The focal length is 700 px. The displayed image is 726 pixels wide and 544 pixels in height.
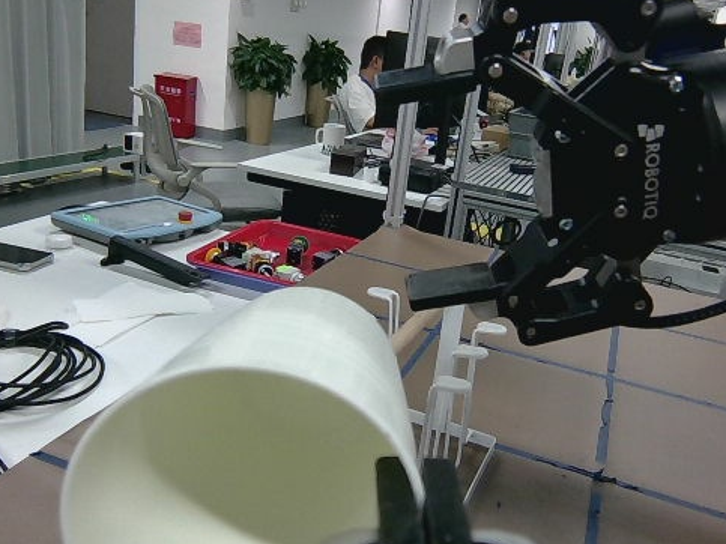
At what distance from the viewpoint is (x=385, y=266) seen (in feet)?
3.959

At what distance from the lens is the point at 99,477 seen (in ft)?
0.526

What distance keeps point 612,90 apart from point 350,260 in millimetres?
964

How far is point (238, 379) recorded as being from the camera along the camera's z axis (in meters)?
0.201

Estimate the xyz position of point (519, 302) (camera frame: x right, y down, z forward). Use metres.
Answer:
(0.069, 0.014, 0.306)

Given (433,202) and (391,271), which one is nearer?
(391,271)

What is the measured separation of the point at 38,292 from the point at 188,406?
1052 millimetres

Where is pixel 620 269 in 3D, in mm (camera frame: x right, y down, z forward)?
(111, -1, 300)

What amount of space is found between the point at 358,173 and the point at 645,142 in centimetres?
195.2

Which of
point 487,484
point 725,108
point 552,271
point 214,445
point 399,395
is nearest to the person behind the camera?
point 399,395

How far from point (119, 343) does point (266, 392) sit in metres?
0.857

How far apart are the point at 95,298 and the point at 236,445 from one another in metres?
1.010

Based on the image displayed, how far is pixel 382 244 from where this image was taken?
1.324m

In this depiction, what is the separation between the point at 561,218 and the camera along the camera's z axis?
0.915ft

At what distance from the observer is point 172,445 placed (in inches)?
7.18

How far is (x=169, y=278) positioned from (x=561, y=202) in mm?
1044

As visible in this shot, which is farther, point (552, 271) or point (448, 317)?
point (448, 317)

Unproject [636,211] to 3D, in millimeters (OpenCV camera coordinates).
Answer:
(108, -24, 274)

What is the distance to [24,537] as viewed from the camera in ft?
1.750

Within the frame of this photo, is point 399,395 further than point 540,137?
No

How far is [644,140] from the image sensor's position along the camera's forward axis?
0.866 ft

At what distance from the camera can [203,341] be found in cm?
16.8

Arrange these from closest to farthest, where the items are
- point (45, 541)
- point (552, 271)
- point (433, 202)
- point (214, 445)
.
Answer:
point (214, 445), point (552, 271), point (45, 541), point (433, 202)
